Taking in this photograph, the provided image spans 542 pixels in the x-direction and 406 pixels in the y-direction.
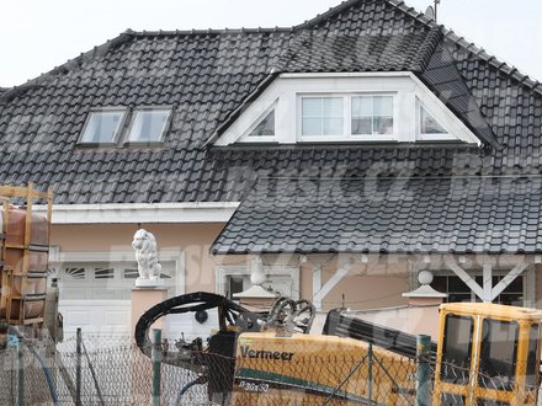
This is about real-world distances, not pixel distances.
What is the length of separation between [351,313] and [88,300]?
18.9 ft

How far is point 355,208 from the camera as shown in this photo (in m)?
20.9

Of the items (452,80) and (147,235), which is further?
(452,80)

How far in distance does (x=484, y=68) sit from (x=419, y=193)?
3890mm

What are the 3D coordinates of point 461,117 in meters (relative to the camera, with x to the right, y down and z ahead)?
(3.24, -1.46, 22.00)

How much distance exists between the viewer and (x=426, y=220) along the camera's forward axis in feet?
66.0

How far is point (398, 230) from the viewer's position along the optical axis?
1986 cm

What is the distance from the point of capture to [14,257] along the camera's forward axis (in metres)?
17.0

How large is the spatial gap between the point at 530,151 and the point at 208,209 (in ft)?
18.1

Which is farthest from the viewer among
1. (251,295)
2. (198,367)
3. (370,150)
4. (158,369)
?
(370,150)

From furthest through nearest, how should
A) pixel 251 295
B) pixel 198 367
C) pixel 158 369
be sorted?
1. pixel 251 295
2. pixel 198 367
3. pixel 158 369

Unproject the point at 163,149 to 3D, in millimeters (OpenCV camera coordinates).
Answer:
(-1913, -950, 22758)

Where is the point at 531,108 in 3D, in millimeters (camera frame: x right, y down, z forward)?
(4603, -1662, 22855)

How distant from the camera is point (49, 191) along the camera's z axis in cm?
1867

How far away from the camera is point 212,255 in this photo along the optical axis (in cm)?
1994

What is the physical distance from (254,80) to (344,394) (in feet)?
39.2

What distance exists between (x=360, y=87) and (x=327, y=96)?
0.64 m

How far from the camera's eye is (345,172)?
22035 mm

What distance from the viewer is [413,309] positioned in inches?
700

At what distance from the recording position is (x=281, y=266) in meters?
20.9

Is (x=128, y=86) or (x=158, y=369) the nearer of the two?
(x=158, y=369)

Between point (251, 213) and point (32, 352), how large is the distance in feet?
21.2

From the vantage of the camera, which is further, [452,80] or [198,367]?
[452,80]
